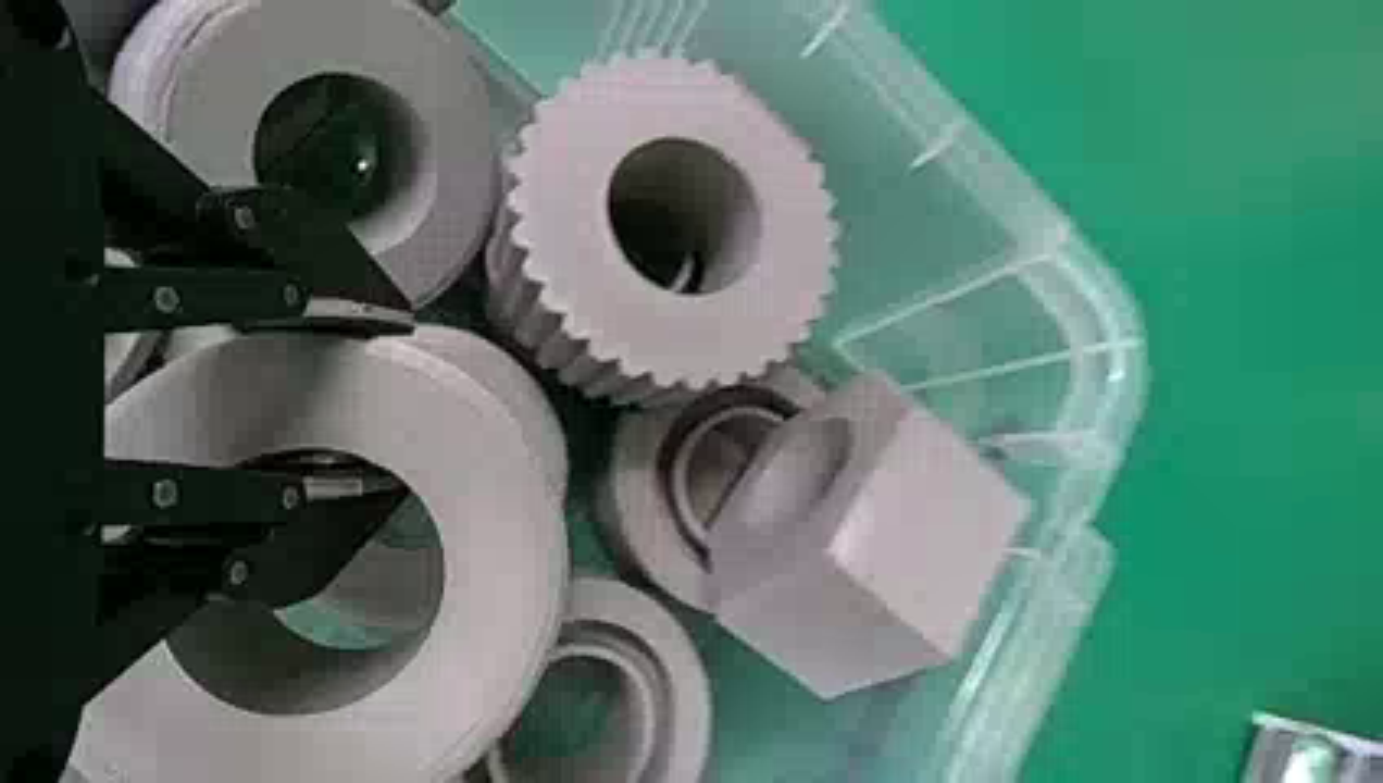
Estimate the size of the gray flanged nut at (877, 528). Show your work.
Actual size ≈ 8.4 cm
Opposite edges: (779, 663), (949, 431)
Size in pixels = √((949 − 779)² + (663 − 431)²) = 288 px
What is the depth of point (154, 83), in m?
0.173
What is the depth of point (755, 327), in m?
0.218
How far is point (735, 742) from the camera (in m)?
0.249
